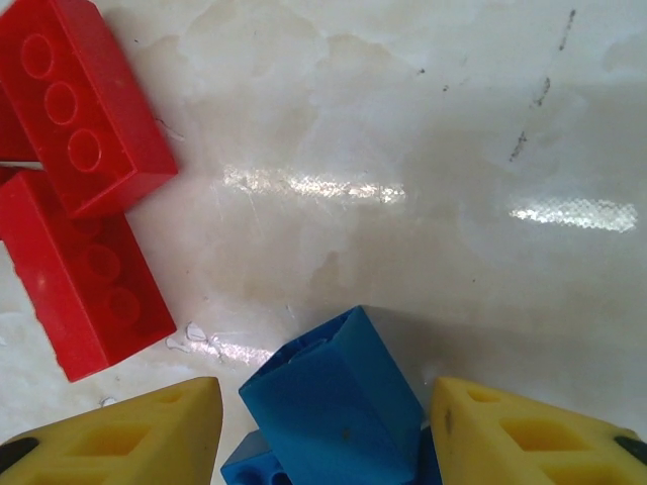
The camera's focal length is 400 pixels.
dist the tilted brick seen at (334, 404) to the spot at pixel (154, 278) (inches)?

3.4

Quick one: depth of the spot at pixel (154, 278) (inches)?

5.7

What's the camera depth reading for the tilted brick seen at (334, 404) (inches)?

3.8

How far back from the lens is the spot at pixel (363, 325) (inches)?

4.6

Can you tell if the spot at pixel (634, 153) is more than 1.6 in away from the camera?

yes

